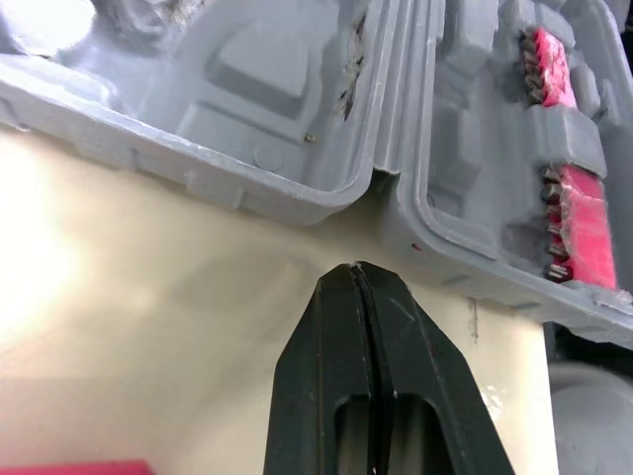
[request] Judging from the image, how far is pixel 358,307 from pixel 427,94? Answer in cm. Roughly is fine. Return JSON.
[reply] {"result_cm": 7}
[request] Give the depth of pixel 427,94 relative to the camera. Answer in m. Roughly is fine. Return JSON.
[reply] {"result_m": 0.11}
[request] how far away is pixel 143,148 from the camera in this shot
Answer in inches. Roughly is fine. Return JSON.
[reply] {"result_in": 3}
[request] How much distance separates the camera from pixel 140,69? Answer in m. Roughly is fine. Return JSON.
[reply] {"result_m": 0.10}
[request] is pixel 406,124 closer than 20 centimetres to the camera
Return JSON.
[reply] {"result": true}
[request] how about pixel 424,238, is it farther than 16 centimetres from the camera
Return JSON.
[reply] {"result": false}
